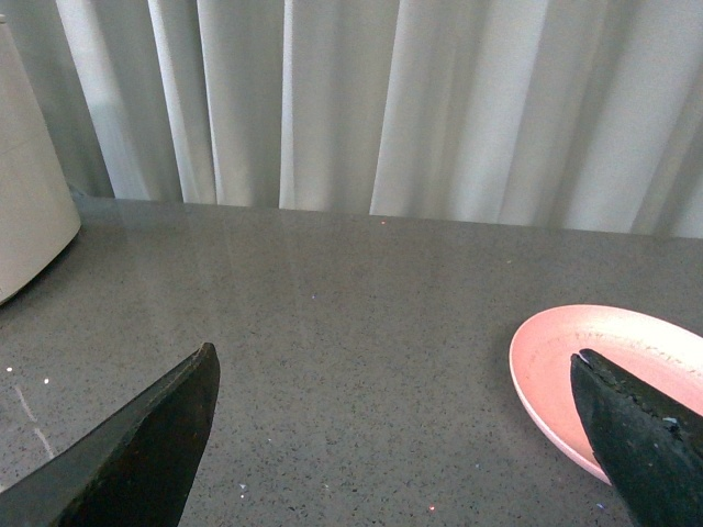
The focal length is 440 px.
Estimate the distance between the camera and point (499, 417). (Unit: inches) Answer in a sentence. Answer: Its depth is about 15.1 in.
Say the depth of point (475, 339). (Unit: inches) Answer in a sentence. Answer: It's roughly 18.5 in from the lens.
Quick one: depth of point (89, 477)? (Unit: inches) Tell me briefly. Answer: 2.4 in or so.
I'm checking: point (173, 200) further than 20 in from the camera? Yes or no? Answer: Yes.
